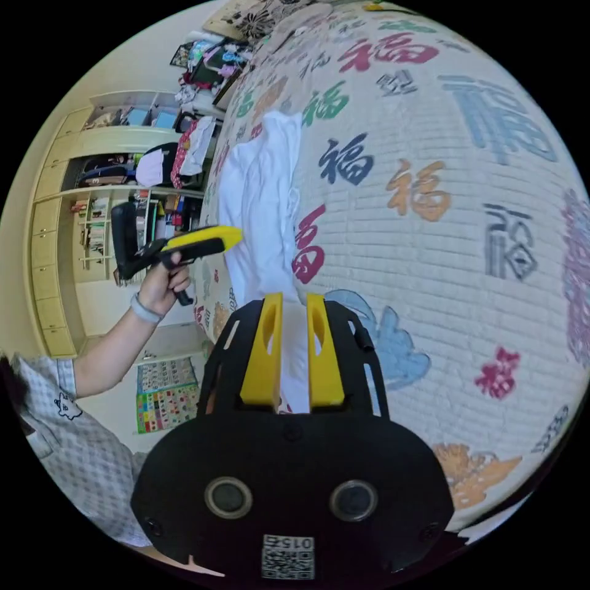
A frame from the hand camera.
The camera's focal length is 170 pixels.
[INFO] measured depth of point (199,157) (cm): 83.0
